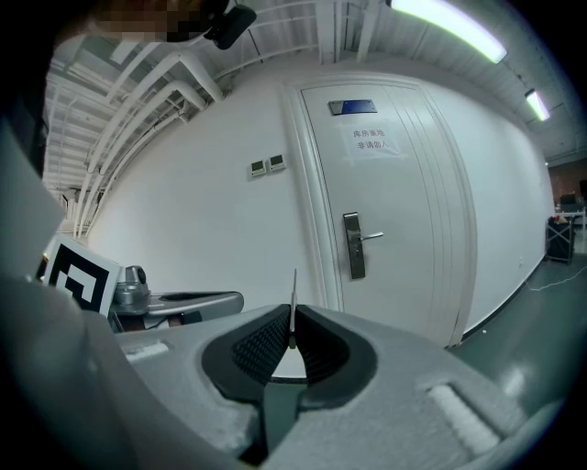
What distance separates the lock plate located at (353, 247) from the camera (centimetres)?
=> About 63.1cm from the camera.
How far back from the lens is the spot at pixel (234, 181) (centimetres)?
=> It's roughly 71.5cm from the lens.
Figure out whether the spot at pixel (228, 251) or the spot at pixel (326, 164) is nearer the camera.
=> Should be the spot at pixel (326, 164).
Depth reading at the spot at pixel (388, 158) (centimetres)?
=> About 58.2cm.
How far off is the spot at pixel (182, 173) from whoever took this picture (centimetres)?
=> Somewhere near 78.3cm.
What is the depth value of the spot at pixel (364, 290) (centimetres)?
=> Estimated at 63.6cm.
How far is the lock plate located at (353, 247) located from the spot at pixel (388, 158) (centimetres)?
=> It comes to 49.8cm.
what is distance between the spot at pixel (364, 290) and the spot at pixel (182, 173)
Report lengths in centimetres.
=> I'd say 137.3cm.
